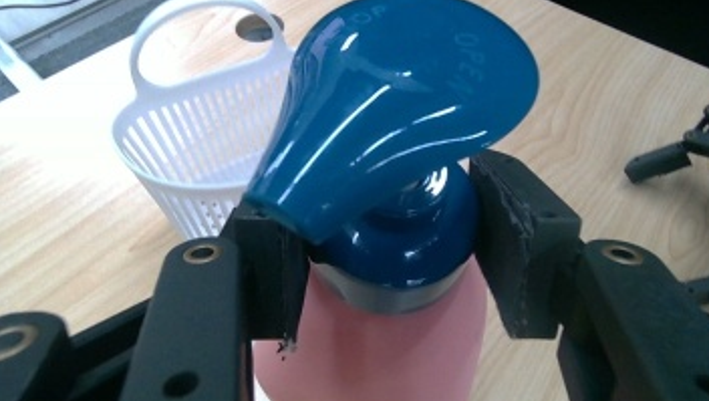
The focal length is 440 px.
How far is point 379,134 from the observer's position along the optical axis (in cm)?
6.3

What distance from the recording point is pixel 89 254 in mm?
299

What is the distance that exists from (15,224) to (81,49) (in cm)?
135.9

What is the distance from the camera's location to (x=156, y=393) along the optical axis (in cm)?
4.9

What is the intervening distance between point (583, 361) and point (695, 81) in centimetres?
45.6

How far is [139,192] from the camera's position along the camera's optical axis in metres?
0.328

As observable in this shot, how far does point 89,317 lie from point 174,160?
0.362ft

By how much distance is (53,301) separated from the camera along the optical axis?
28.0 cm

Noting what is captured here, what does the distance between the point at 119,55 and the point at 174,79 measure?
0.069 m

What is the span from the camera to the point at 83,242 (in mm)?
304

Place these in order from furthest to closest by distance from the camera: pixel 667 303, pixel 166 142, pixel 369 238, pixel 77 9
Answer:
pixel 77 9
pixel 166 142
pixel 369 238
pixel 667 303

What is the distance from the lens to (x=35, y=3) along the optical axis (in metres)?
1.530

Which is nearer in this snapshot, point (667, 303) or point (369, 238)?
point (667, 303)

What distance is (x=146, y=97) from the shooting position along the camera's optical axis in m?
0.252

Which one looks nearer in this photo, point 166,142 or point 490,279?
point 490,279

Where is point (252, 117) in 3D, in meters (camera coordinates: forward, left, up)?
(0.297, 0.069, 0.056)

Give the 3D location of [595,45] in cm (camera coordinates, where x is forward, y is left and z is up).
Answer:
(42.7, -24.1, 15.5)

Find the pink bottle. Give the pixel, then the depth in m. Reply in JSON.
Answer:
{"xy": [377, 351], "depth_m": 0.095}
